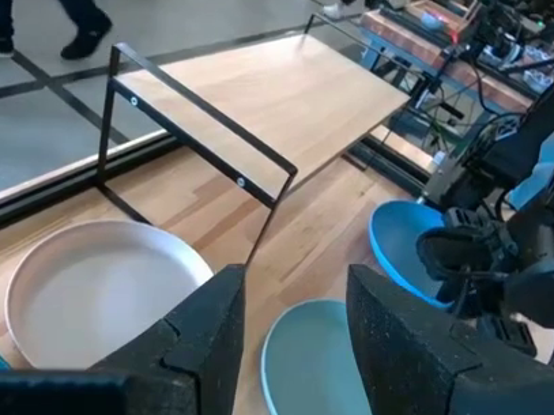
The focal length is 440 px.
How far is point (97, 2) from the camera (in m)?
3.05
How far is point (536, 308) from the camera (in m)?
0.36
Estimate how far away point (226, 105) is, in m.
0.45
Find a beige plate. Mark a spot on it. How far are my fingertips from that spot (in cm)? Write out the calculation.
Where the fingertips would meet: at (302, 284), depth ~ 11.0 cm
Beige plate: at (109, 274), depth ~ 42.9 cm
Forward = object depth - fingertip depth = 42.9 - 11.0 = 31.9 cm
Right of the fingertips ~ -15.8 cm
Down from the fingertips ~ 4.6 cm
Straight-line distance = sqrt(forward**2 + right**2 + down**2) = sqrt(31.9**2 + (-15.8)**2 + 4.6**2) = 35.9 cm
